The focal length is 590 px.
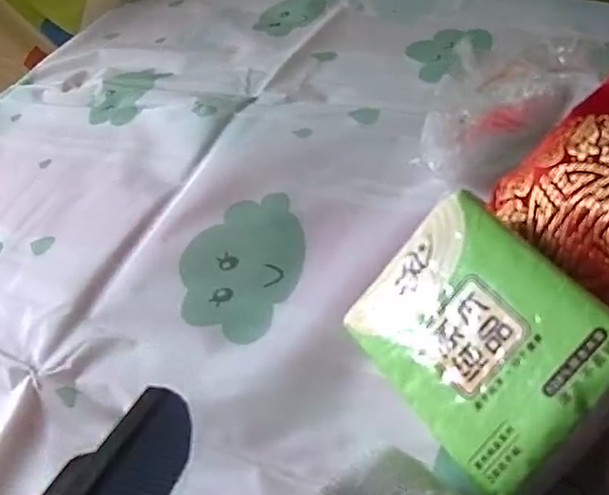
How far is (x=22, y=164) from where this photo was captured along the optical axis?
28.8cm

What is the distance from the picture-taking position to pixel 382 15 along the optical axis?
34.5 cm

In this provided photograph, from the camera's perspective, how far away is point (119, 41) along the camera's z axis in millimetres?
386

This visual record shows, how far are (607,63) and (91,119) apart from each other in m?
0.28

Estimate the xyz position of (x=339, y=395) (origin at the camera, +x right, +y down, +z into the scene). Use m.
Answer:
(0.009, 0.042, 0.161)

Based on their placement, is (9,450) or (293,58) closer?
(9,450)

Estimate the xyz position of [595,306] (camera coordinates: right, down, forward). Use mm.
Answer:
(62, 13, 113)

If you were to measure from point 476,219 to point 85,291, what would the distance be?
14.6 cm

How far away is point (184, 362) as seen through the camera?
17.9 cm

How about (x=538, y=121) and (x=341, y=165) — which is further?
(x=341, y=165)

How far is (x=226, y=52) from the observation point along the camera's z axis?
0.34 metres

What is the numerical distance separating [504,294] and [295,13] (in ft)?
0.96

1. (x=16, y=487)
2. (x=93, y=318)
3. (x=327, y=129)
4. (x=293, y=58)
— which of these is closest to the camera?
(x=16, y=487)

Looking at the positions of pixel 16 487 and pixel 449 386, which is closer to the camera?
pixel 449 386

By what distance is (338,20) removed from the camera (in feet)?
1.14

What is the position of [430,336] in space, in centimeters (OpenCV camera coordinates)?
(3.0, 2.1, 13.6)

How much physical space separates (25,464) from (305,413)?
0.09 m

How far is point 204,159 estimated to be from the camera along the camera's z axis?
0.833 ft

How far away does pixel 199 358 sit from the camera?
0.18 m

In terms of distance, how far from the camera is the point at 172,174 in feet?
0.82

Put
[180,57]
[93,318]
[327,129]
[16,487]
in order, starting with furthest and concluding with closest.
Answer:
1. [180,57]
2. [327,129]
3. [93,318]
4. [16,487]

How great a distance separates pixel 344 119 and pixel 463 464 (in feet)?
0.58

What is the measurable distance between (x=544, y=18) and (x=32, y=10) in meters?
0.48
